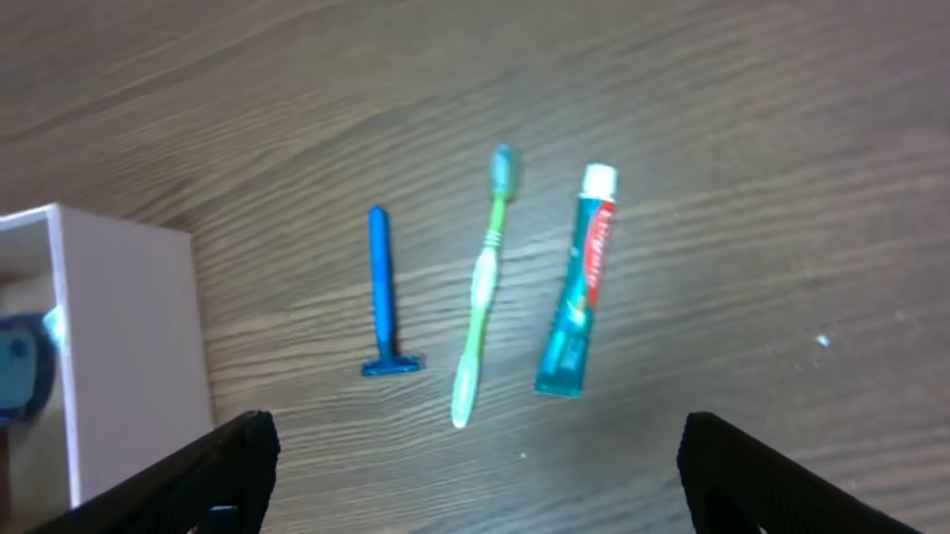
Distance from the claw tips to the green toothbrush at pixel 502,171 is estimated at 24 centimetres.
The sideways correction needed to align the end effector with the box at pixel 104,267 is 22 centimetres to the left.
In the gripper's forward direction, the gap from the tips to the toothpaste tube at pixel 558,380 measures 17 centimetres.
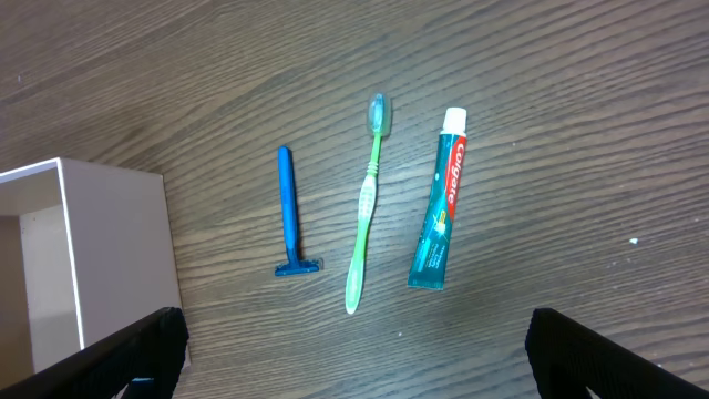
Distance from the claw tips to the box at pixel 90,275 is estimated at 26 centimetres.
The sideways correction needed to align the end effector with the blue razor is 5 centimetres to the left.
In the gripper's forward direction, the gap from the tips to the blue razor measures 19 centimetres.
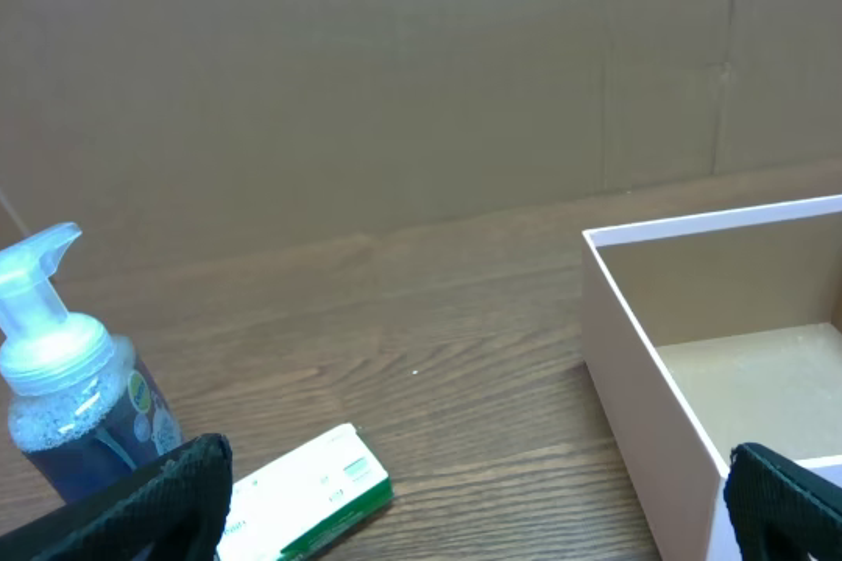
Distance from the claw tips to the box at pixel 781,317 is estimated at 35 centimetres.
